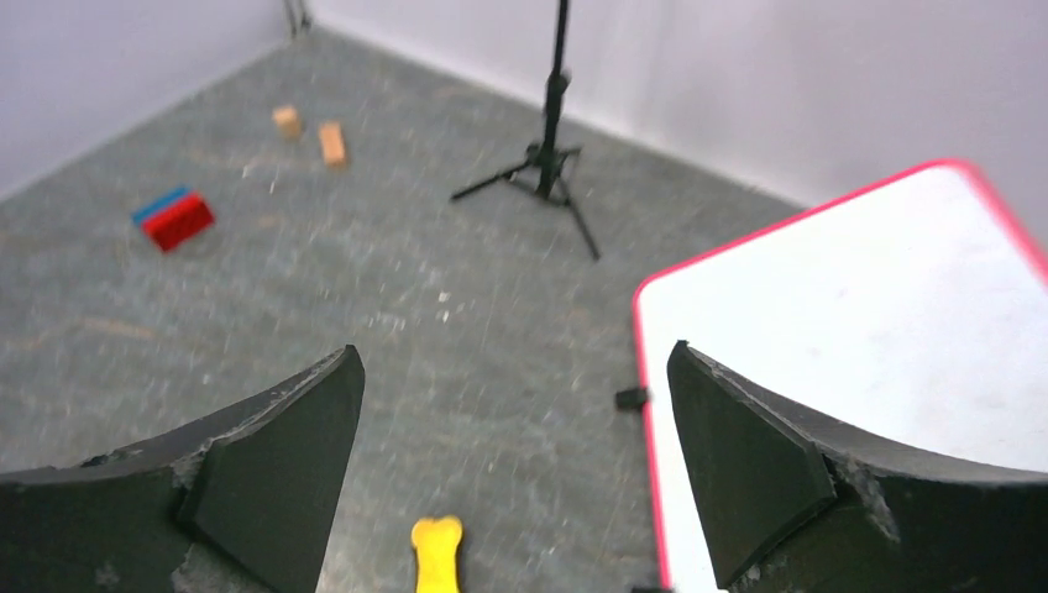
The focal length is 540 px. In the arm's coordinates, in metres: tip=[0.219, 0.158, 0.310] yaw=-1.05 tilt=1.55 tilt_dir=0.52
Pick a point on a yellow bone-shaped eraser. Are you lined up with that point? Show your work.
Yellow bone-shaped eraser: at (434, 531)
Where the gripper would land, going straight down: (500, 576)
Offset right in the picture: about -0.050 m
Offset up in the picture: about 0.026 m
Picture right, in the arm's axes = (cos(yaw), sin(yaw)) = (cos(-1.05), sin(-1.05)) = (0.498, -0.867)
Picture up, in the arm's axes = (-sin(yaw), cos(yaw)) = (0.867, 0.498)
Move = offset right * picture right + offset up * picture up = -0.050 * (0.498, -0.867) + 0.026 * (0.867, 0.498) = (-0.002, 0.056) m
New position = tip + move = (0.219, 0.158) + (-0.002, 0.056) = (0.217, 0.214) m
Length of the move = sqrt((-0.002)^2 + 0.056^2) = 0.056 m
Lined up (within 0.02 m)? 0.056 >= 0.02, so no
